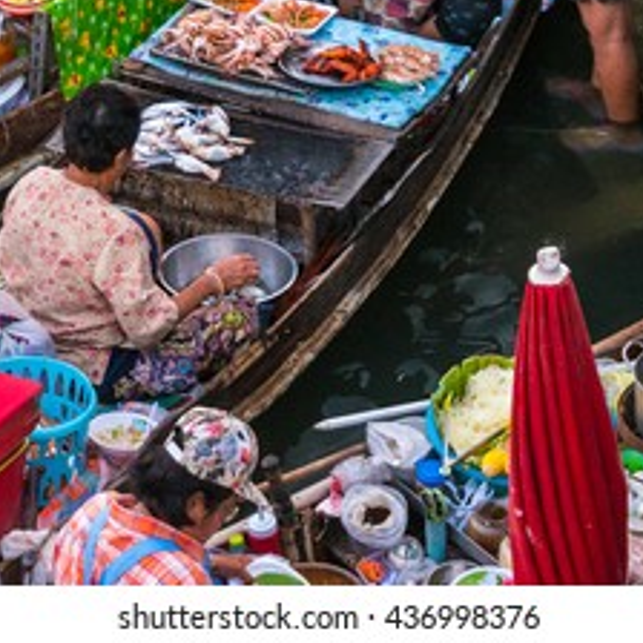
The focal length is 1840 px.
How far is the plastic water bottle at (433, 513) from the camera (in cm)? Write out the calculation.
Endpoints: (427, 454), (442, 561)
True span ≈ 34.9 cm
Apparent span = √((442 − 427)² + (561 − 454)²) = 108 px
Depth = focal length × true span ÷ apparent span = 1840 × 34.9 ÷ 108 = 594.6 cm
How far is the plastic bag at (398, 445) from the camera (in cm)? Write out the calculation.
Endpoints: (366, 446), (432, 446)
True span ≈ 22.7 cm
Apparent span = 432 − 366 = 66 px
Depth = focal length × true span ÷ apparent span = 1840 × 22.7 ÷ 66 = 632.8 cm
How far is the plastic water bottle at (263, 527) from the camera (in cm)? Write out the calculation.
Endpoints: (263, 506), (263, 554)
True span ≈ 15.3 cm
Apparent span = 554 − 506 = 48 px
Depth = focal length × true span ÷ apparent span = 1840 × 15.3 ÷ 48 = 586.5 cm
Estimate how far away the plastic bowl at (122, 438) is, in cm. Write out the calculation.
Endpoints: (147, 414), (110, 465)
True span ≈ 22.3 cm
Apparent span = √((147 − 110)² + (465 − 414)²) = 63 px
Depth = focal length × true span ÷ apparent span = 1840 × 22.3 ÷ 63 = 651.3 cm
